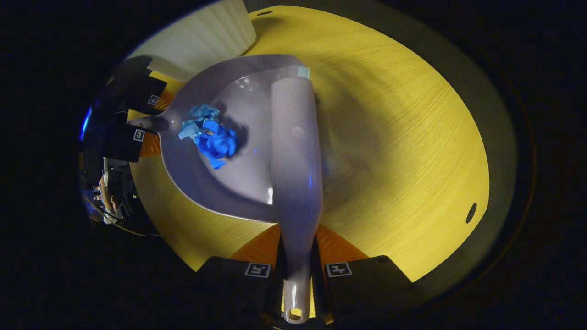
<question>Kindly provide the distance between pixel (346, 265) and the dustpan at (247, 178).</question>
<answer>13.1 cm</answer>
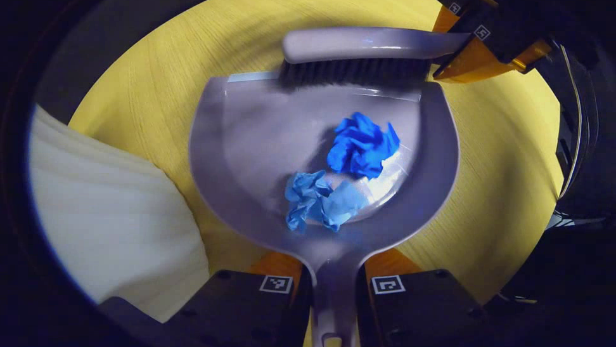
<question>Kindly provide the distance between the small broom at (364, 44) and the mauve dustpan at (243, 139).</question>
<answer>12.1 cm</answer>
